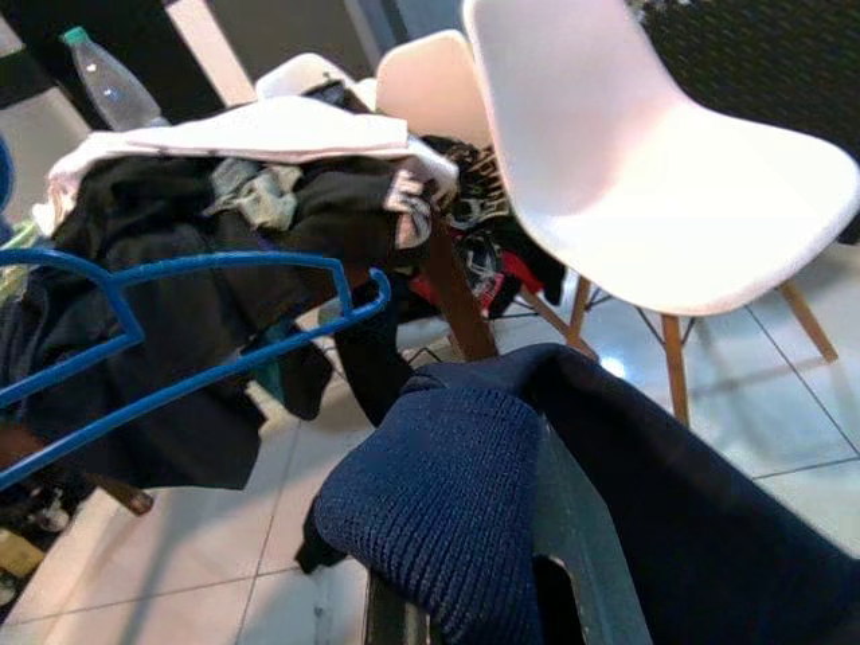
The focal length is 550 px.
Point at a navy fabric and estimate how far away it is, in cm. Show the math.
Pixel: (427, 503)
Edge pixels: (315, 517), (532, 516)
Apparent size = sqrt((532 - 315)^2 + (517 - 516)^2) = 217 px
True size: about 2.8 cm
Distance from the camera = focal length * true size / apparent size = 550 * 2.8 / 217 = 7.1 cm
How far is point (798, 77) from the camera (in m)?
1.054
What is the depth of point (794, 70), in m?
1.051
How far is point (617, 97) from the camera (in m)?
0.968
